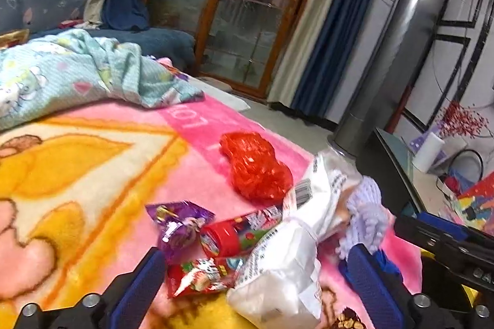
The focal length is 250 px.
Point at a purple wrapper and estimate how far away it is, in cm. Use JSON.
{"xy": [177, 237], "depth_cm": 17.1}
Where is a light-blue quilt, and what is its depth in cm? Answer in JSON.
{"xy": [55, 82], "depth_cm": 26.4}
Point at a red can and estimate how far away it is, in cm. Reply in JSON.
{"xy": [230, 237], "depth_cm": 18.9}
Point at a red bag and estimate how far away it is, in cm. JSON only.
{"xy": [264, 180], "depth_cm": 25.1}
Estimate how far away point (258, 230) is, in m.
0.205
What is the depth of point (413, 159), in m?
1.037
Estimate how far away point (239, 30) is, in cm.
206.9
